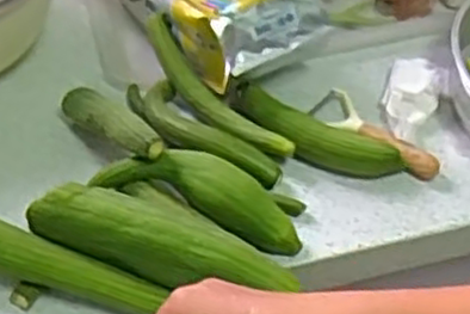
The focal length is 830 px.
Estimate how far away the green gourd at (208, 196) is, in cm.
68.9
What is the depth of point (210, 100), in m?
0.742
